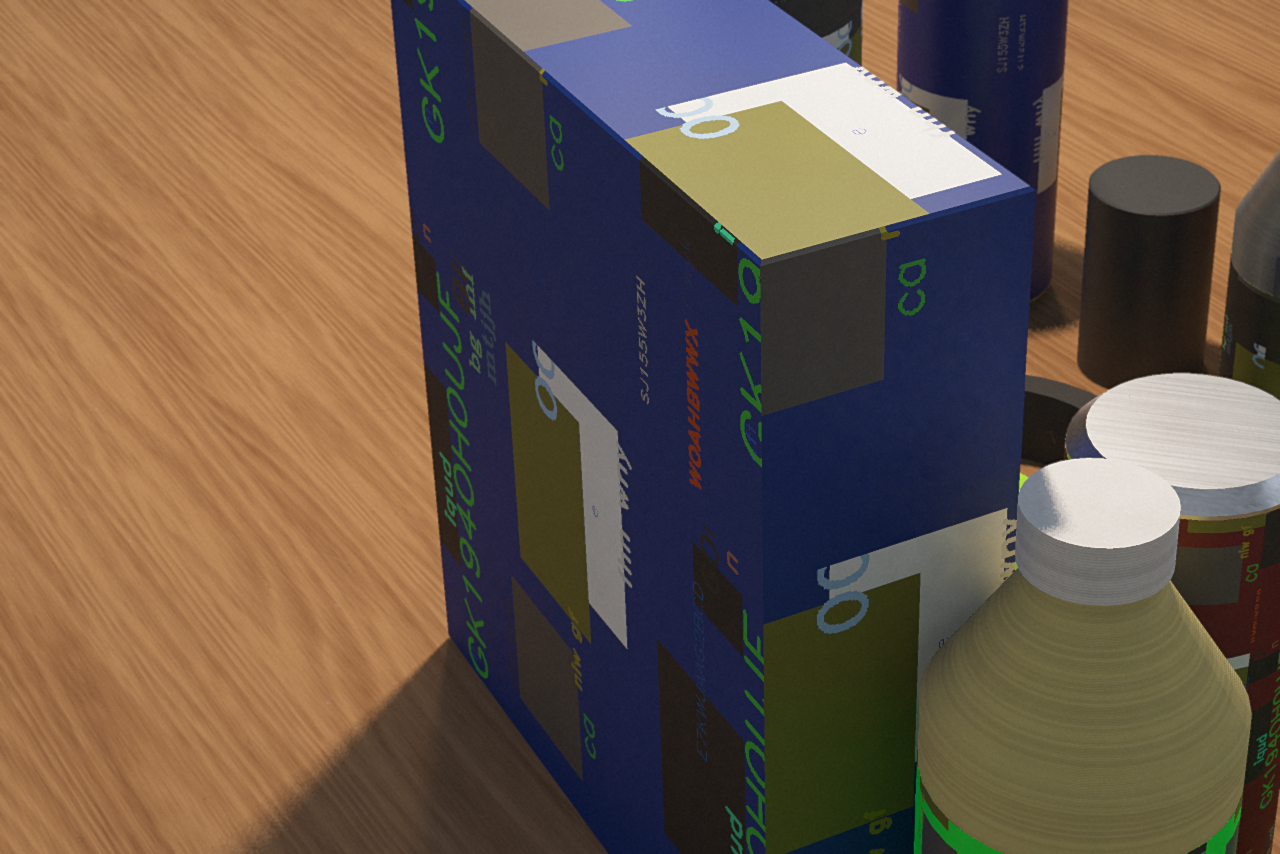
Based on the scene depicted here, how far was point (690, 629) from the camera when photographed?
0.541m

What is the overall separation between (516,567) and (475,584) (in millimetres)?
38

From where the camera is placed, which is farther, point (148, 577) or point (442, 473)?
point (148, 577)

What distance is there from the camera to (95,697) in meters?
0.693

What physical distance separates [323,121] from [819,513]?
534 mm

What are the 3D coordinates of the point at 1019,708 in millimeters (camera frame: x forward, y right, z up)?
(485, 71, -53)

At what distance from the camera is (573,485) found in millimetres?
583

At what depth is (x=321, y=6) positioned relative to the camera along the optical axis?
3.557 feet

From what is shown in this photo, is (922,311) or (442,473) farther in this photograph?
(442,473)

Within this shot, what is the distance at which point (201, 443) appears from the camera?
2.619 ft

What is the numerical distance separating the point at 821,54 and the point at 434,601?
24.7cm

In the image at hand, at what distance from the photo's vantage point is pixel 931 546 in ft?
1.690

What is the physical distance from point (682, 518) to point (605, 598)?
6.2 cm

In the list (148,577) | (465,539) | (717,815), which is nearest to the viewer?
(717,815)

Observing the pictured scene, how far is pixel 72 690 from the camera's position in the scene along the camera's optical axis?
2.283 ft

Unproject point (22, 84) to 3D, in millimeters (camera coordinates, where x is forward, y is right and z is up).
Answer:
(1028, -246, 137)

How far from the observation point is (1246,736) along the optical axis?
0.496 metres

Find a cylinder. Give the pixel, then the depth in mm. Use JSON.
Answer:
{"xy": [1147, 268], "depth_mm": 780}
